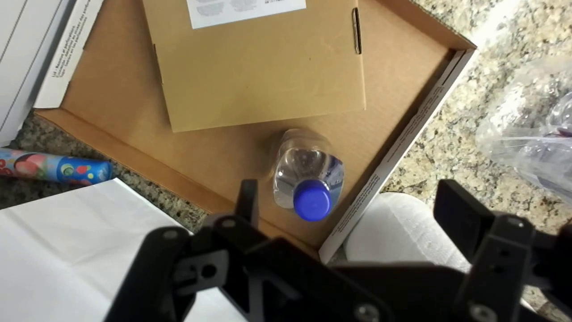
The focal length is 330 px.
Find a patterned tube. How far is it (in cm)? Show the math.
Location: (66, 168)
Endpoints: (53, 181), (57, 155)
Size in pixels = sqrt((57 - 53)^2 + (181 - 155)^2) = 26 px
Real size: about 3.3 cm
Depth = focal length * real size / size in pixels = 330 * 3.3 / 26 = 41.9 cm
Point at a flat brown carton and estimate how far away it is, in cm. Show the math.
Location: (263, 76)
Endpoints: (158, 66), (361, 47)
Size in pixels = sqrt((361 - 158)^2 + (66 - 47)^2) = 204 px
Real size: about 22.7 cm
Depth = focal length * real size / size in pixels = 330 * 22.7 / 204 = 36.7 cm
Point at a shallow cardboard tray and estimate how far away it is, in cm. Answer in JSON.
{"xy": [214, 161], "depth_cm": 43.0}
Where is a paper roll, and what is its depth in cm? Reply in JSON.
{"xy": [397, 227], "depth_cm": 34.5}
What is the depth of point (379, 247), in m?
0.346
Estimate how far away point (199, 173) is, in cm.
43.4
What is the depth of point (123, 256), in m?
0.311
